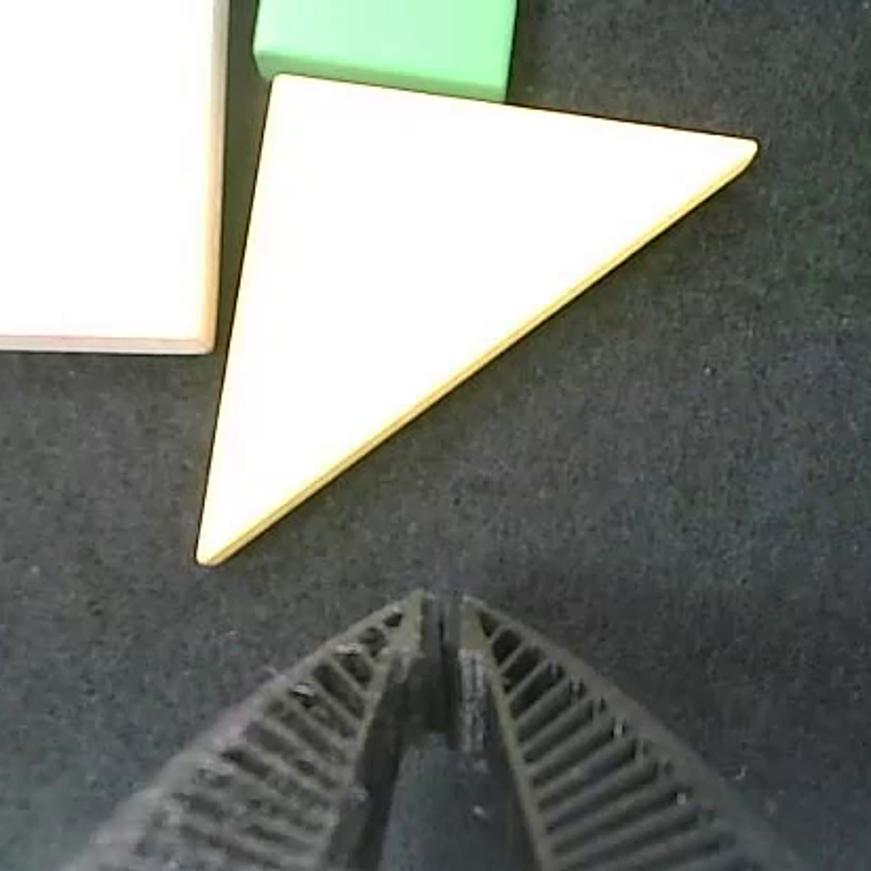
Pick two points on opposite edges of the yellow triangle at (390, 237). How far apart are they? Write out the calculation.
Physical size ≈ 5.0 cm
Edge pixels: (275, 83), (483, 361)
Apparent size = √((483 − 275)² + (361 − 83)²) = 347 px
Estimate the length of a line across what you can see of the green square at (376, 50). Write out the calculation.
Physical size ≈ 3.6 cm
Edge pixels: (256, 50), (509, 50)
Apparent size = 509 − 256 = 253 px
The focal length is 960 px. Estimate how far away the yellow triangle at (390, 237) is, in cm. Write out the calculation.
Depth = focal length × physical size ÷ apparent size = 960 × 5.0 ÷ 347 = 13.8 cm
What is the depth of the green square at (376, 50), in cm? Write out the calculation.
Depth = focal length × physical size ÷ apparent size = 960 × 3.6 ÷ 253 = 13.7 cm
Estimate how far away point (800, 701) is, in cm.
14.1
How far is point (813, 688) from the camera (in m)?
0.14
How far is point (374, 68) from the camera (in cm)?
13.6
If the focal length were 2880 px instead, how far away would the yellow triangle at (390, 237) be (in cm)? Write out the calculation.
Depth = focal length × physical size ÷ apparent size = 2880 × 5.0 ÷ 347 = 41.5 cm
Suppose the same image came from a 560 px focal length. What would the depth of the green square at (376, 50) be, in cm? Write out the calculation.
Depth = focal length × physical size ÷ apparent size = 560 × 3.6 ÷ 253 = 8.0 cm
